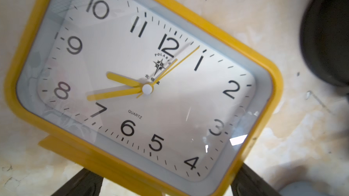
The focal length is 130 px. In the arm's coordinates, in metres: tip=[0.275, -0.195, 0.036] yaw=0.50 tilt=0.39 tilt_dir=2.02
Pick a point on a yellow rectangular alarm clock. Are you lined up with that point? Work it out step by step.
Yellow rectangular alarm clock: pixel (145, 89)
Where the gripper would land: (163, 149)
Gap right in the picture: about -0.012 m
Gap up in the picture: about 0.053 m
Picture right, in the arm's axes = (cos(yaw), sin(yaw)) = (cos(0.50), sin(0.50)) = (0.878, 0.479)
Picture up, in the arm's axes = (-sin(yaw), cos(yaw)) = (-0.479, 0.878)
Move = gap right * picture right + gap up * picture up = -0.012 * (0.878, 0.479) + 0.053 * (-0.479, 0.878) = (-0.036, 0.041) m
Goal = tip + move = (0.275, -0.195) + (-0.036, 0.041) = (0.239, -0.154) m
Distance to move = sqrt((-0.036)^2 + 0.041^2) = 0.055 m
Lined up (within 0.02 m)? 0.055 >= 0.02, so no
